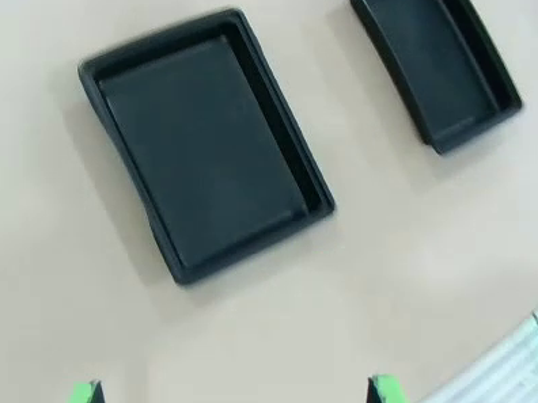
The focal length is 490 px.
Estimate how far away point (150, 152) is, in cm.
37.4
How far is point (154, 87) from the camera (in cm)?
37.6
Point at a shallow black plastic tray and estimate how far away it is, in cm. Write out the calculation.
Location: (189, 103)
Edge pixels: (156, 34), (258, 248)
Apparent size = √((258 - 156)² + (248 - 34)²) = 237 px
True size ≈ 18.3 cm
Depth = focal length · true size / apparent size = 490 · 18.3 / 237 = 37.8 cm
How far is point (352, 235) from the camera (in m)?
0.41
